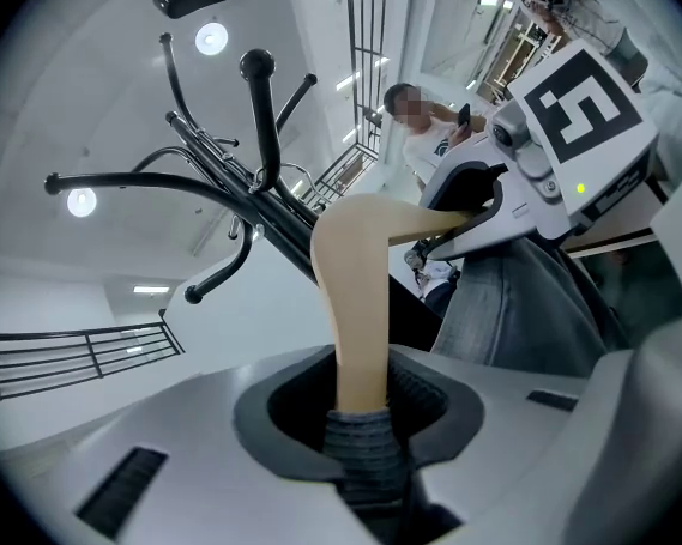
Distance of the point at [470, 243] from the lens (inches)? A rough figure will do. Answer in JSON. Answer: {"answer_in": 5}
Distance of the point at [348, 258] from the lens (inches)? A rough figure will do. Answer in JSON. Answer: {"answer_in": 4}
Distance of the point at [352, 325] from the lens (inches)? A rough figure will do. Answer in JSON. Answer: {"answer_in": 4}
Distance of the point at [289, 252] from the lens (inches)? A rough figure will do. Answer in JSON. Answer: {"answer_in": 6}
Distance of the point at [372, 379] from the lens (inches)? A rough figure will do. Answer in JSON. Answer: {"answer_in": 3}
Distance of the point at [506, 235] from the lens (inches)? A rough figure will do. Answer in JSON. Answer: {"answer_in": 4}
